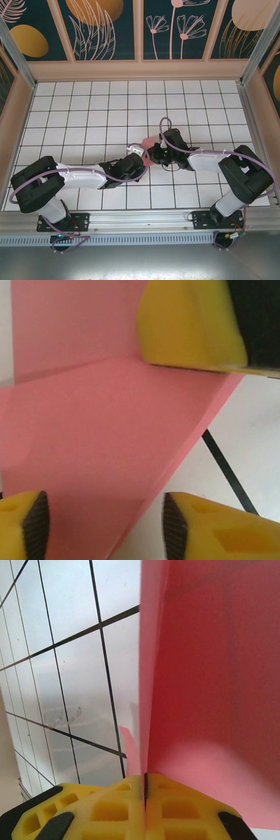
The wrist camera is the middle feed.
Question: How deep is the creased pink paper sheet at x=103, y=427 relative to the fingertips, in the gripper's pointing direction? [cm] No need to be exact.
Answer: Estimated 3 cm.

